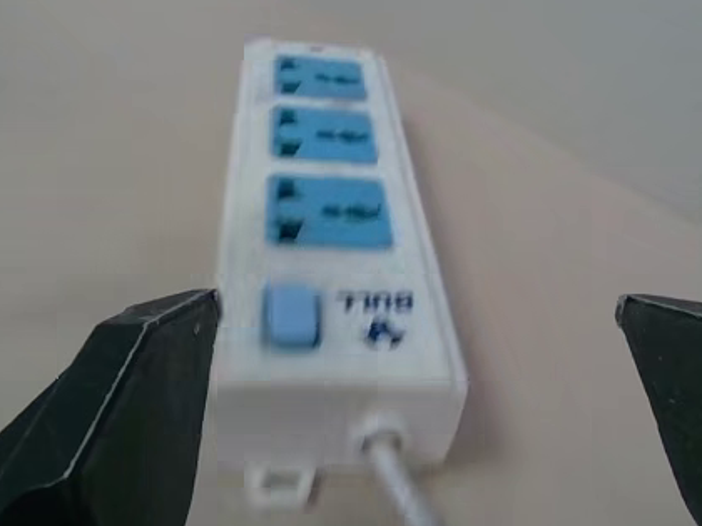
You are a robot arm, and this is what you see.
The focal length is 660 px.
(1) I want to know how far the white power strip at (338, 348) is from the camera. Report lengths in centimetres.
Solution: 16.2 centimetres
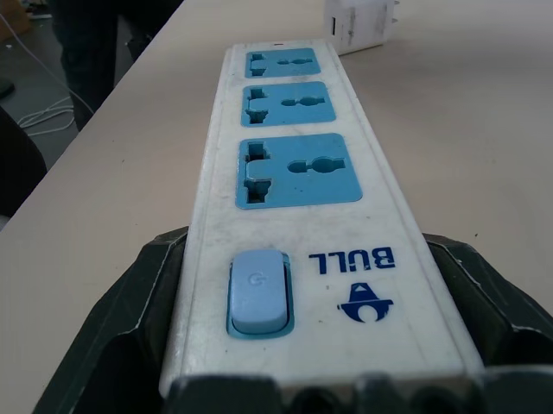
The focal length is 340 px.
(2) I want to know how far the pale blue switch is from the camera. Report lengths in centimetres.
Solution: 6.3 centimetres
